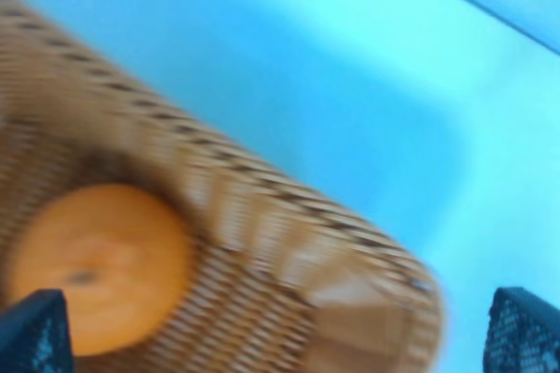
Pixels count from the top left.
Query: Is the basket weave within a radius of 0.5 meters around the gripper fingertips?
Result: Yes.
